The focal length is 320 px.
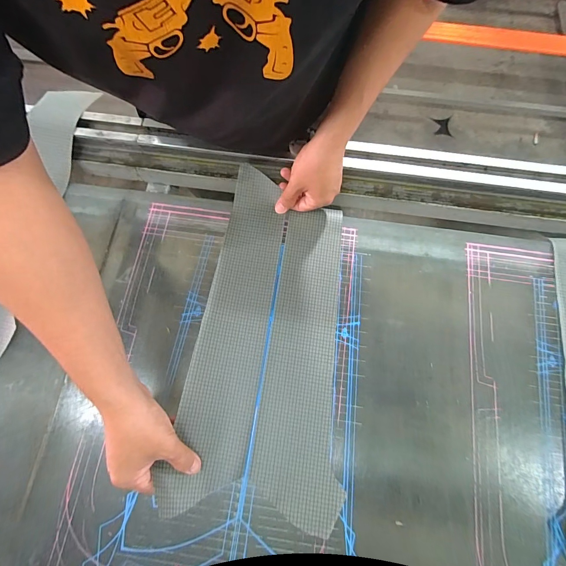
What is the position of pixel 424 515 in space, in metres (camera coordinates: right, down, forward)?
(0.171, 0.282, 0.387)

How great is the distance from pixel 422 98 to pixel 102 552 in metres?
2.04

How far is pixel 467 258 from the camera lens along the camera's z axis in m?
0.48

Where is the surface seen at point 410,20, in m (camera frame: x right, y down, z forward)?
(0.131, -0.269, 0.326)

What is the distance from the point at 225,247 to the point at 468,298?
367mm

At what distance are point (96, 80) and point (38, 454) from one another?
0.44m

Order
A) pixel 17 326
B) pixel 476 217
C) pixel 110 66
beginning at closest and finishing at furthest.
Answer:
pixel 110 66, pixel 17 326, pixel 476 217

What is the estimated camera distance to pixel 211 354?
0.43 meters

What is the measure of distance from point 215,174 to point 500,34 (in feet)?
4.17

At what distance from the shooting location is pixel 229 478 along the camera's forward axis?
0.39 meters

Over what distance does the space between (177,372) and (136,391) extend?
4.05 inches

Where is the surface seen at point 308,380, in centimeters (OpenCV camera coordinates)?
(3.4, 13.2, 43.1)

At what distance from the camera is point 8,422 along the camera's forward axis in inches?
16.22

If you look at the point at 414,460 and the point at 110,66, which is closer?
the point at 110,66

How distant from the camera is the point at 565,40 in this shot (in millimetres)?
1051

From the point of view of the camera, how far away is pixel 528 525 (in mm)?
385

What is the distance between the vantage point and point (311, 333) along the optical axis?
1.475 feet

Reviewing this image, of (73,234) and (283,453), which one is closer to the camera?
(73,234)

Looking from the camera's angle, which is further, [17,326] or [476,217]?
[476,217]

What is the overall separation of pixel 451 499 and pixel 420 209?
41.1cm

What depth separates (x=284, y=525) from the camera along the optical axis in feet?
1.25

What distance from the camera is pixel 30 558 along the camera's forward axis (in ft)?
1.21

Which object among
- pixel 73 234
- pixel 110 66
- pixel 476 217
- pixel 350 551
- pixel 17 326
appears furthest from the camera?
pixel 476 217
